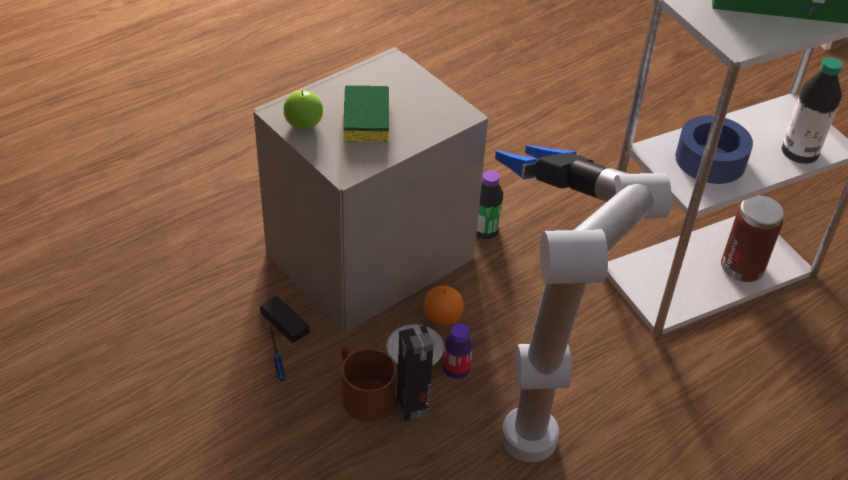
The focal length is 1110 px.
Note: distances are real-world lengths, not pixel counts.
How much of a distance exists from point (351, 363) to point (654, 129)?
925 millimetres

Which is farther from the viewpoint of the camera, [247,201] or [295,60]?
[295,60]

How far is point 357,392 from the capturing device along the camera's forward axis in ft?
5.68

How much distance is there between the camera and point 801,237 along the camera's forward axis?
6.970ft

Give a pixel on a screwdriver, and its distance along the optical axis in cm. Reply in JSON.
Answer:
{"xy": [277, 361], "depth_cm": 184.7}

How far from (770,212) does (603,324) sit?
0.35 meters

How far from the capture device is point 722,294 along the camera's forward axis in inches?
78.40

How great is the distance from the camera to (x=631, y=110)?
1776 millimetres

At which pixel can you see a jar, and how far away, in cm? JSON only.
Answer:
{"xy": [752, 238], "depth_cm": 193.4}

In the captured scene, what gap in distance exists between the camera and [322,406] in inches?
70.89

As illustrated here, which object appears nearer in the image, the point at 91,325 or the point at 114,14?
the point at 91,325

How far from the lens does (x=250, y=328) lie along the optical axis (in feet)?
6.27

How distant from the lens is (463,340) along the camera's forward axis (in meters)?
1.79

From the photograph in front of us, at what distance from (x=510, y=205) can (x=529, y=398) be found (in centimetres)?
58.4

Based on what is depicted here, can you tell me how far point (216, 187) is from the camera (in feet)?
7.09

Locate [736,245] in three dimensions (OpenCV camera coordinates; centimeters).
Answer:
(55.5, 1.0, 196.8)

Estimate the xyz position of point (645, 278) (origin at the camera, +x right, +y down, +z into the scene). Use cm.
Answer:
(40.2, 7.0, 201.2)

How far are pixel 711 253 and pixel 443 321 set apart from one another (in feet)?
1.77
